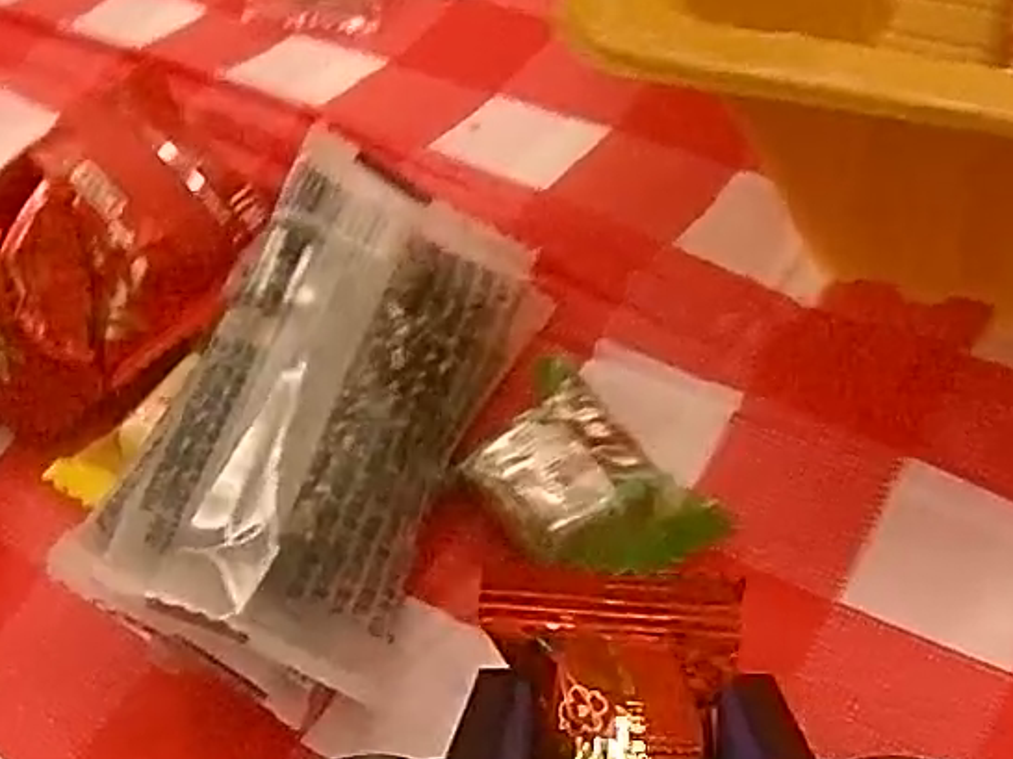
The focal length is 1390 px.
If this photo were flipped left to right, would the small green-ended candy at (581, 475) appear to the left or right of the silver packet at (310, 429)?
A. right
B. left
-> B.
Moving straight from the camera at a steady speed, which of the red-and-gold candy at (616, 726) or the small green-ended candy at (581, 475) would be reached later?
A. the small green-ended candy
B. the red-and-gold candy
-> A.
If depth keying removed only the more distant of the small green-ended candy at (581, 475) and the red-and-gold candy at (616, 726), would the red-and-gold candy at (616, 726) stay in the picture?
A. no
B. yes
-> B.
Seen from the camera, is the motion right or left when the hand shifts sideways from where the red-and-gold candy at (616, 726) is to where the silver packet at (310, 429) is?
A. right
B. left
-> B.
